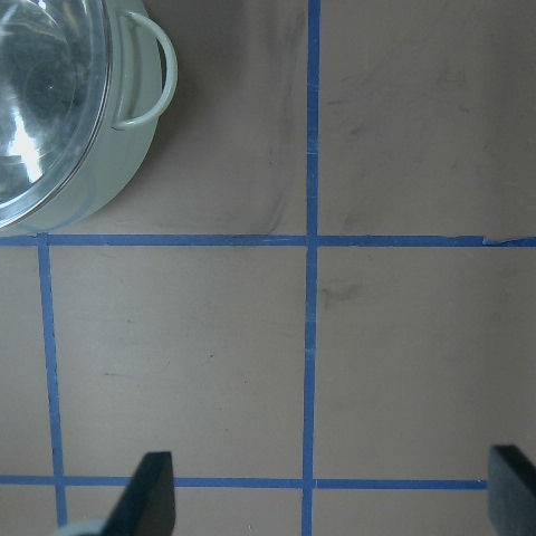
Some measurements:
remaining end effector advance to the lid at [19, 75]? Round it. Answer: Something like 24cm.
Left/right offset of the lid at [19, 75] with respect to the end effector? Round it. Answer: Roughly 21cm left for the lid at [19, 75].
